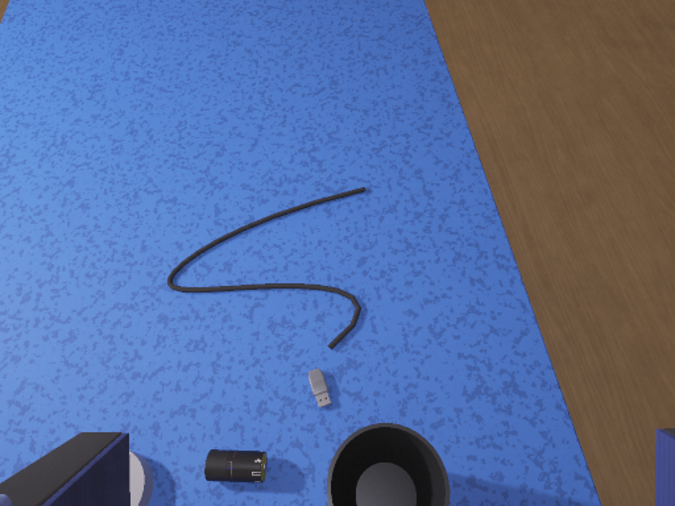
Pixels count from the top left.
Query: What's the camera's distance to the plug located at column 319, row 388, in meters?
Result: 0.455 m.
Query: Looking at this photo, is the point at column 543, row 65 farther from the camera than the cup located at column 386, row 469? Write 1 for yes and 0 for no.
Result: 1
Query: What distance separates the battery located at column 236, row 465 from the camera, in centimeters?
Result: Looks like 41.0 cm.
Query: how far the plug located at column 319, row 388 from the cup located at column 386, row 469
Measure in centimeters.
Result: About 9.4 cm apart.
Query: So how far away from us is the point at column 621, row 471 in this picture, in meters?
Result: 1.107 m from the camera.
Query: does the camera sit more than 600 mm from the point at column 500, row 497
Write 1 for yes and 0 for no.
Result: 0
